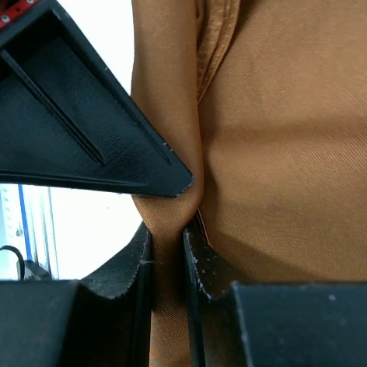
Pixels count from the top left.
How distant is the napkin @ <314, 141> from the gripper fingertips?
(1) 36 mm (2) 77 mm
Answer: 2
